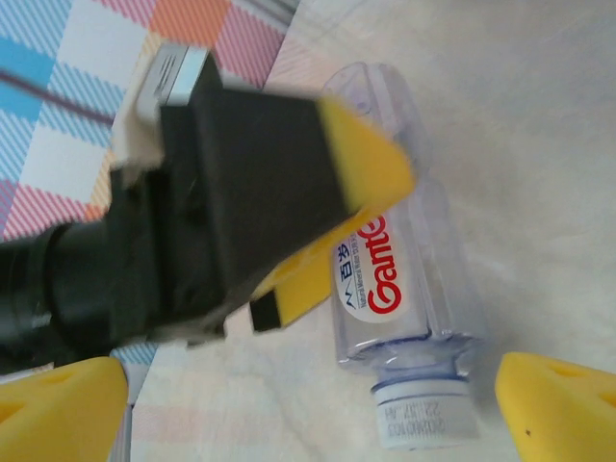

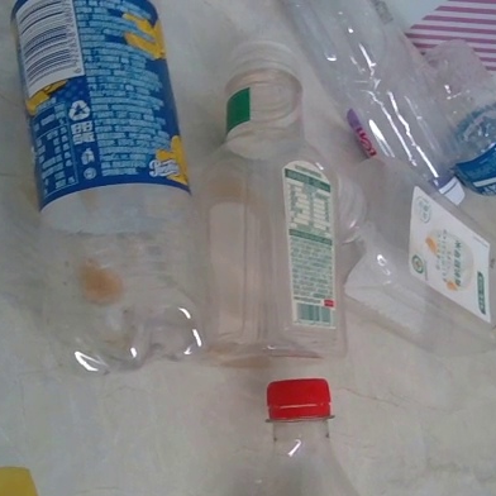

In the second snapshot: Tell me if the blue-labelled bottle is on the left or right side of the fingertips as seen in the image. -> left
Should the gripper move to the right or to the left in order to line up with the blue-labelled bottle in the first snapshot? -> right
